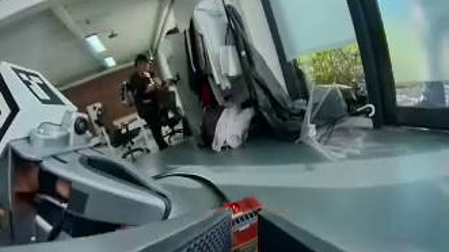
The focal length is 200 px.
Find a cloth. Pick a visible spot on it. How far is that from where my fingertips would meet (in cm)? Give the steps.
Where the fingertips would meet: at (232, 204), depth ≈ 10.7 cm
Cloth: at (232, 129), depth ≈ 187.3 cm
Forward = object depth - fingertip depth = 187.3 - 10.7 = 176.6 cm
Right of the fingertips ≈ -11.1 cm
Down from the fingertips ≈ 14.4 cm
Total distance = sqrt(forward^2 + right^2 + down^2) = sqrt(176.6^2 + (-11.1)^2 + 14.4^2) = 177.5 cm
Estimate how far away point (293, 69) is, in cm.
199.8
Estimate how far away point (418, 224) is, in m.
0.543
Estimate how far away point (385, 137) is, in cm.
115.0
